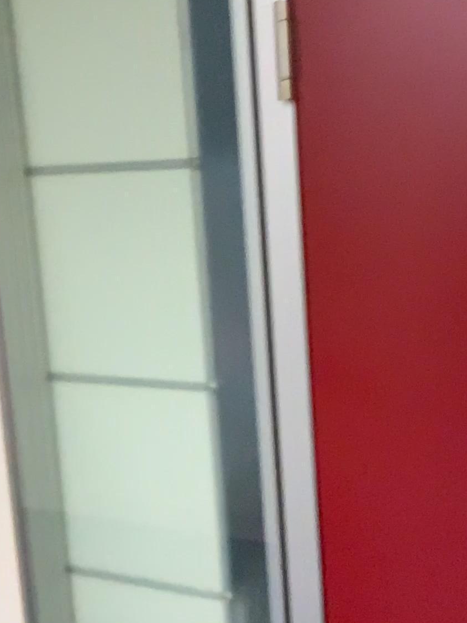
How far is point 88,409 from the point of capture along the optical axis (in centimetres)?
151

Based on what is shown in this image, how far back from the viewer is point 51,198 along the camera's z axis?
4.74 ft

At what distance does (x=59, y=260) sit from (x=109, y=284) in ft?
0.33

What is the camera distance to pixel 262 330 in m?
1.21

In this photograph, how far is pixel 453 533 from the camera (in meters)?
1.17

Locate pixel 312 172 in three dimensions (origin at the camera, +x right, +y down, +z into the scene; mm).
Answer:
(102, -178, 1137)

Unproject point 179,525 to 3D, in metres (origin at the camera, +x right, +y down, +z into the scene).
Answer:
(-0.09, 0.35, 1.48)

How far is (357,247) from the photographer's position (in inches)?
44.7

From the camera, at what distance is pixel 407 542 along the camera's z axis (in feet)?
3.92

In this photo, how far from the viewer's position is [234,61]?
3.90ft

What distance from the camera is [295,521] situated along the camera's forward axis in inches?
49.2

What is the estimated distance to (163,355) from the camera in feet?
4.67

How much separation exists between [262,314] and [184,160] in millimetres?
286

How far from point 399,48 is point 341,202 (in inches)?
7.9

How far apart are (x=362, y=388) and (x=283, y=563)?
0.95 feet

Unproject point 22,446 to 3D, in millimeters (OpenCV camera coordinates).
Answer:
(-350, 224, 1477)

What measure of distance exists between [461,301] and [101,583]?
0.86 meters
